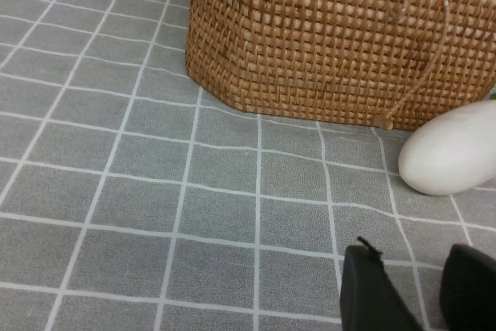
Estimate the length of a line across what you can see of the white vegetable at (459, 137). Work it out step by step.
Real size: about 5.5 cm
Edge pixels: (447, 112), (481, 183)
Size in the image = sqrt((481 - 447)^2 + (183 - 112)^2) = 79 px
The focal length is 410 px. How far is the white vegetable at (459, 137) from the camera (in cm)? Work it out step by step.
Depth = focal length * real size / size in the image = 410 * 5.5 / 79 = 28.5 cm
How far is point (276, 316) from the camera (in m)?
0.22
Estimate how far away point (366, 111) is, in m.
0.33
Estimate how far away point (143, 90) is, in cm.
32.0
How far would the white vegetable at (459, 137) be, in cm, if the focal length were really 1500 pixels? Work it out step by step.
Depth = focal length * real size / size in the image = 1500 * 5.5 / 79 = 104.4 cm
